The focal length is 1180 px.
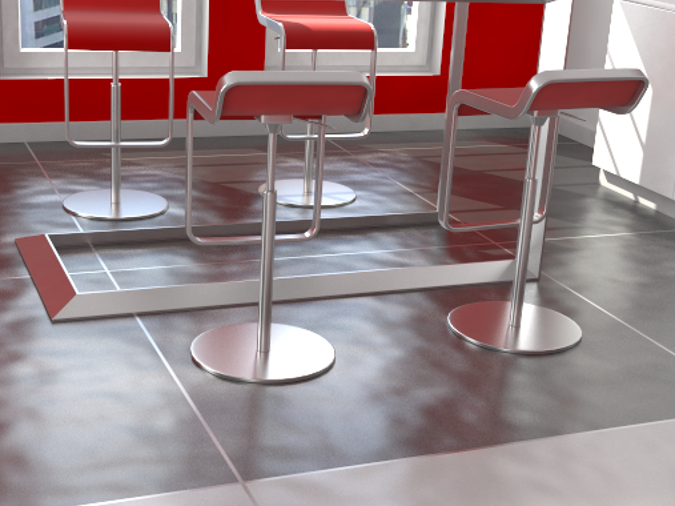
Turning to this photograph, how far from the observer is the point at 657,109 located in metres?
5.03

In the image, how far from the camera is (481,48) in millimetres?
6432

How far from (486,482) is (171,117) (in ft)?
7.37

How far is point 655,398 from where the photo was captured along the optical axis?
3269mm

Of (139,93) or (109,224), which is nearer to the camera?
(109,224)

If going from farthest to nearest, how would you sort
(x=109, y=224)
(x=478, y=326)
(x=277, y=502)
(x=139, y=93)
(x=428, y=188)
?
(x=139, y=93) > (x=428, y=188) > (x=109, y=224) > (x=478, y=326) > (x=277, y=502)

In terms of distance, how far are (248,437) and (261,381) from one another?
0.32 meters

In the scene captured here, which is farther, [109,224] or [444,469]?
[109,224]

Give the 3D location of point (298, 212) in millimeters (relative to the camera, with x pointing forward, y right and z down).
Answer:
(4796, -157, -164)

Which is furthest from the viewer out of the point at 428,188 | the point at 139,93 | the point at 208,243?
the point at 139,93

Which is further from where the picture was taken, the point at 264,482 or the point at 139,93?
the point at 139,93

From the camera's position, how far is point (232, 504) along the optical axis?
260cm

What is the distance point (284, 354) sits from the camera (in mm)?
3377

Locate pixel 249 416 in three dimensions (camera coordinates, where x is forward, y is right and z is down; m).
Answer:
(3.02, -0.23, 0.42)

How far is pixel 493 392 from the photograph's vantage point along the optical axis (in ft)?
10.7

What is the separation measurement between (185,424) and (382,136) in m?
3.49

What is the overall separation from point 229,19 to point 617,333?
9.56 ft

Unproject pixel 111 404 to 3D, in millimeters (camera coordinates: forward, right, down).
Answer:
(3037, -583, 389)

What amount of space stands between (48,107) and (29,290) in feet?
6.84

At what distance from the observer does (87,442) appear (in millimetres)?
2833

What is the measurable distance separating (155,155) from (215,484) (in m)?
3.09

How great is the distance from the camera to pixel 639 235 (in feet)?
15.7

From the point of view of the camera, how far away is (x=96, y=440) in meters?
2.85
